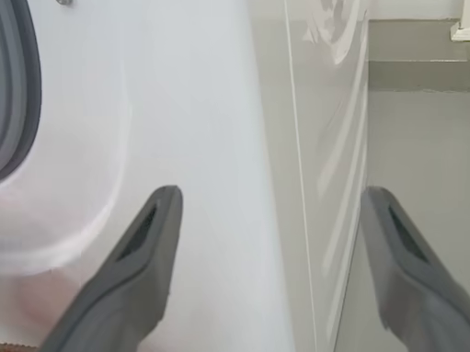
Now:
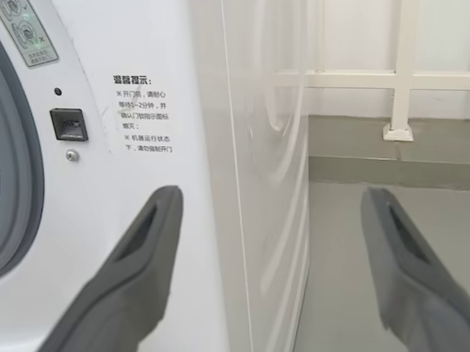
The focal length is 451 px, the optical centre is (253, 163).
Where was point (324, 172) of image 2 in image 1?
[383, 78]
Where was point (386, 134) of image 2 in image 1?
[455, 34]
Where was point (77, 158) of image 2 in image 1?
[70, 0]
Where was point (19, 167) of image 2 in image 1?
[3, 22]
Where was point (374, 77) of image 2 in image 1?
out of view
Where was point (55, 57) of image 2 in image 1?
out of view
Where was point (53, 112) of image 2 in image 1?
out of view
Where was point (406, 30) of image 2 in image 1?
out of view
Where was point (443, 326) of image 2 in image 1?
on the gripper
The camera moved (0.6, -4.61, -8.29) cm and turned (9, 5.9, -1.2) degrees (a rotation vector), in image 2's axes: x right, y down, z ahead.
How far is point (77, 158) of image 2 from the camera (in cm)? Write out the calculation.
Match in image 1: (70, 0)
Lens distortion: small
With the camera's turn undone = (70, 0) rotated by (-9, -5.9, 1.2) degrees = (26, 67)
Shift in y = 67 − 158 = -91 px
Pixels from centre = 67 − 163 = -96 px
Depth = (focal length × move down − pixels from centre × move ahead) / shift = (451 × (-4.61) − (-96) × (-8.29)) / (-91) = (-2079.11 − 795.84) / (-91) = -2874.95 / (-91) = 31.6 cm
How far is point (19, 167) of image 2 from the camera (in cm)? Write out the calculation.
Match in image 1: (3, 22)
Lens distortion: small
With the camera's turn undone = (3, 22) rotated by (-9, -5.9, 1.2) degrees = (-48, 85)
Shift in y = 85 − 167 = -82 px
Pixels from centre = 85 − 163 = -78 px
Depth = (focal length × move down − pixels from centre × move ahead) / shift = (451 × (-4.61) − (-78) × (-8.29)) / (-82) = (-2079.11 − 646.62) / (-82) = -2725.73 / (-82) = 33.2 cm
